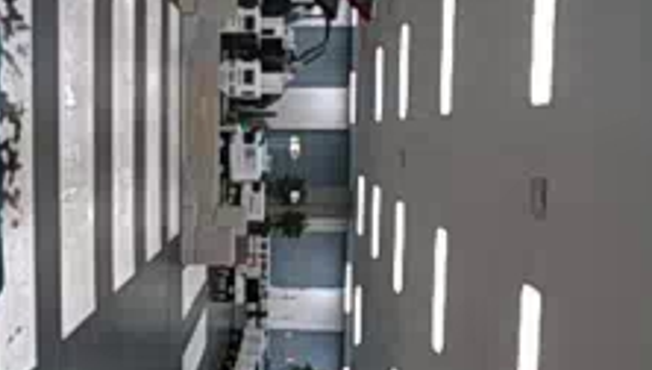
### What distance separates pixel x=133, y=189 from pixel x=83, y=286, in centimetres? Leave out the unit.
123.6

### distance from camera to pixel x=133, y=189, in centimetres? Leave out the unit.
448.7

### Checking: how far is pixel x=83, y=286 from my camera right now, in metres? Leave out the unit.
3.372

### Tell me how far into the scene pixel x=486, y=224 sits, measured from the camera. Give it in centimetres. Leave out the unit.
534.7

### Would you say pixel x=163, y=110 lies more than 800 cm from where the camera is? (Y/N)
N

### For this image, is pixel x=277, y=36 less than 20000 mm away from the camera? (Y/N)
Y

